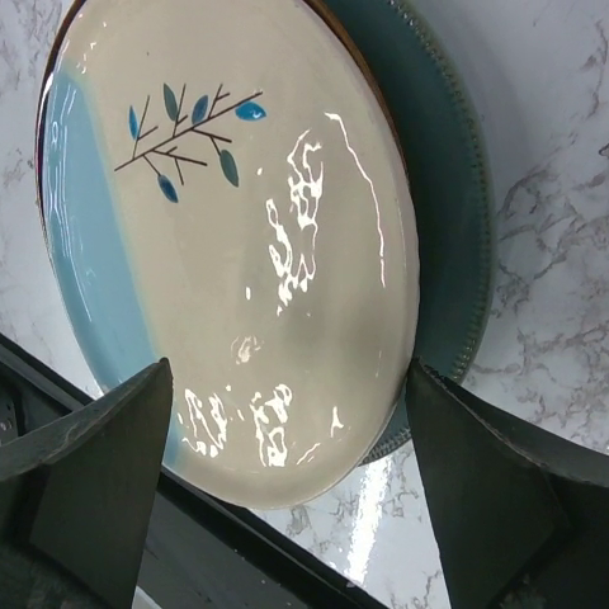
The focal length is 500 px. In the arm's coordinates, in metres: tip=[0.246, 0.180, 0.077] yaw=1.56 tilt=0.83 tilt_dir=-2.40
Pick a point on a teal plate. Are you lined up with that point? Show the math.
Teal plate: at (416, 79)
Where the gripper would land if lowered vertically: (323, 354)
Gap right in the picture ≈ 0.017 m
Gap up in the picture ≈ 0.085 m
Picture right, in the arm's axes = (cos(yaw), sin(yaw)) = (cos(1.56), sin(1.56)) = (0.011, 1.000)
Picture up, in the arm's axes = (-sin(yaw), cos(yaw)) = (-1.000, 0.011)
Move = gap right * picture right + gap up * picture up = 0.017 * (0.011, 1.000) + 0.085 * (-1.000, 0.011) = (-0.085, 0.018) m
Target = tip + move = (0.246, 0.180) + (-0.085, 0.018) = (0.161, 0.198) m
Length of the move = sqrt((-0.085)^2 + 0.018^2) = 0.087 m
Lined up (within 0.02 m)? 0.087 >= 0.02, so no
